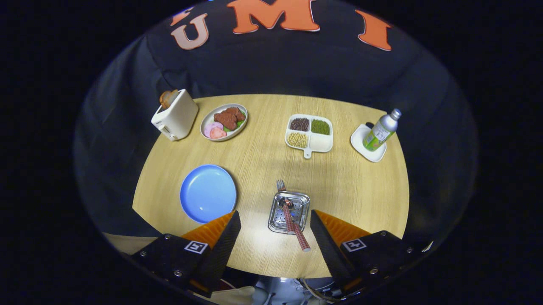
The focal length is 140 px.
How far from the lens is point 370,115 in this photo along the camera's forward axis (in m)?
0.459

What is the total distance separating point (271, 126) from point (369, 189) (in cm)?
39.3

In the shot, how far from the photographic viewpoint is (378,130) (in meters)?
0.287

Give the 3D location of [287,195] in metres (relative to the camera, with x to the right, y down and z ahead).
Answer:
(0.029, 0.096, 0.302)

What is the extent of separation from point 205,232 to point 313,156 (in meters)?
0.358

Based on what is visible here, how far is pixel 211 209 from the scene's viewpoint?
341mm

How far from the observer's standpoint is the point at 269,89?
617 mm

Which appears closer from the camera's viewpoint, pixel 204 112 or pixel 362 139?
pixel 362 139

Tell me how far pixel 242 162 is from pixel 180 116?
0.336 metres

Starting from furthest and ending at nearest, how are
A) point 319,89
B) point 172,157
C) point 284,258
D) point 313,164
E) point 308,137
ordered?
1. point 319,89
2. point 172,157
3. point 308,137
4. point 313,164
5. point 284,258

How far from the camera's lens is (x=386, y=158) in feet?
1.171

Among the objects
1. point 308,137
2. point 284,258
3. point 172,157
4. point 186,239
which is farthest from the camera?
point 172,157

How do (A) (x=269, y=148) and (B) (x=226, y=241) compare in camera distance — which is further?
(A) (x=269, y=148)

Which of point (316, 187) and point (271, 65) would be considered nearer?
point (316, 187)

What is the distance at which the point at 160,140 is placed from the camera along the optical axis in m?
0.527

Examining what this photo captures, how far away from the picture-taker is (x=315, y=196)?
1.103 feet

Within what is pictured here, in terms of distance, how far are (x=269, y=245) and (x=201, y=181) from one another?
0.292 metres

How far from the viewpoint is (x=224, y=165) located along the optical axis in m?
0.414

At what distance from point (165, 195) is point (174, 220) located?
0.114 m

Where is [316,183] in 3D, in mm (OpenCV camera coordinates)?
(112, 78, 354)

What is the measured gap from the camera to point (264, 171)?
39.0 cm

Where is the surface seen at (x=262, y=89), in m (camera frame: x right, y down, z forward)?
(-0.062, -0.405, 0.630)

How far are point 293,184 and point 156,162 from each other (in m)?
0.589
